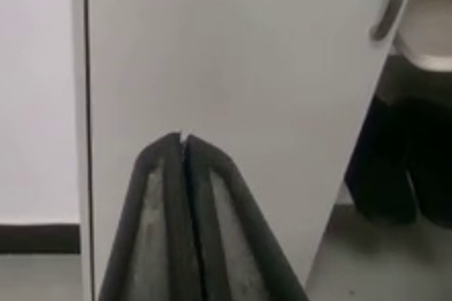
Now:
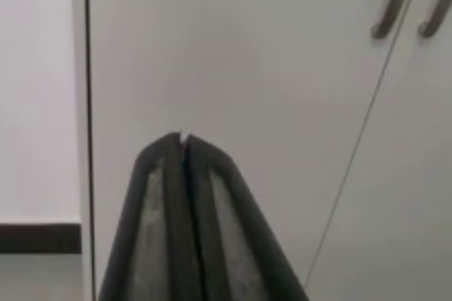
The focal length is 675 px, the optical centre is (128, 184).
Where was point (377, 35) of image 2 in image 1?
[376, 37]
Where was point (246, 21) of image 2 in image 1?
[244, 22]
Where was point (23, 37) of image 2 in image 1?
[22, 38]
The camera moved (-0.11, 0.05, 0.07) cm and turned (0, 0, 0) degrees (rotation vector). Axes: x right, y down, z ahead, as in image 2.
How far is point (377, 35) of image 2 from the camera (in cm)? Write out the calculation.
Same point in image 1: (376, 37)
Lens distortion: small
Without the rotation = (376, 37) rotated by (0, 0, 0) degrees = (376, 37)
Parallax in y = 37 - 35 = 2 px, too small to triangulate
Estimated depth ≈ 52.0 cm
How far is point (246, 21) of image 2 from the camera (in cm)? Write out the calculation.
Same point in image 1: (244, 22)
Lens distortion: small
Without the rotation = (244, 22) rotated by (0, 0, 0) degrees = (244, 22)
Parallax in x = 244 - 246 = -2 px, too small to triangulate
Estimated depth ≈ 50.7 cm
